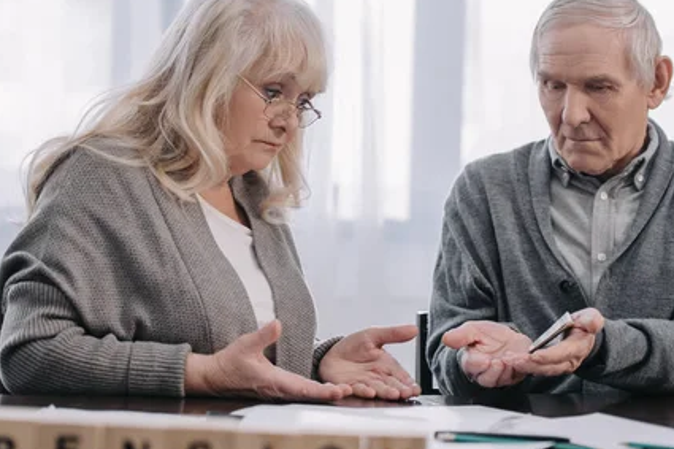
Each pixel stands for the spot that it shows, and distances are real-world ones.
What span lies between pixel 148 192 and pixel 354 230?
1520 millimetres

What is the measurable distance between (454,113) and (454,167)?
0.15 m

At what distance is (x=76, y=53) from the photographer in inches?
120

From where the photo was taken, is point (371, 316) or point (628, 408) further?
point (371, 316)

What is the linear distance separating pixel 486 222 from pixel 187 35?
2.09ft

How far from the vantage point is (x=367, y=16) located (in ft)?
10.7

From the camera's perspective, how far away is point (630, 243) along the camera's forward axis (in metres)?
2.08

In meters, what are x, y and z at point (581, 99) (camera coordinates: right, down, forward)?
(0.41, -0.21, 2.10)

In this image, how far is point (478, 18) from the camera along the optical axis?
3388 mm

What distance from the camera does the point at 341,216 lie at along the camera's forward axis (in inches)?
129

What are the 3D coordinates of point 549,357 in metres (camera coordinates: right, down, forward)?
(0.29, 0.18, 1.72)

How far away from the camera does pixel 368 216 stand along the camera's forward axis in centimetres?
326

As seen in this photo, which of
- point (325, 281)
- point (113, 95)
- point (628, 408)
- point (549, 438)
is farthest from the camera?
point (325, 281)

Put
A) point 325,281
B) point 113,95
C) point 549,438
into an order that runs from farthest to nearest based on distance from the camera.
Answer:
point 325,281, point 113,95, point 549,438

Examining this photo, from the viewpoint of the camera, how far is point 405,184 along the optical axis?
3.33m

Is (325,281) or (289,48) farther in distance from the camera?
(325,281)

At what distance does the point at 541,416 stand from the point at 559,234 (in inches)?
27.5

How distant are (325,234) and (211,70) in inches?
55.8

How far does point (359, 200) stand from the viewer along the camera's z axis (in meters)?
3.27

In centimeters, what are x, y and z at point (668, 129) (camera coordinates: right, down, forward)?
(96, -27, 357)

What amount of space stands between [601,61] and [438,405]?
0.75 metres

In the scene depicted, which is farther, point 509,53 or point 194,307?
point 509,53

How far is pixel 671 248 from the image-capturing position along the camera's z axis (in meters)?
2.08
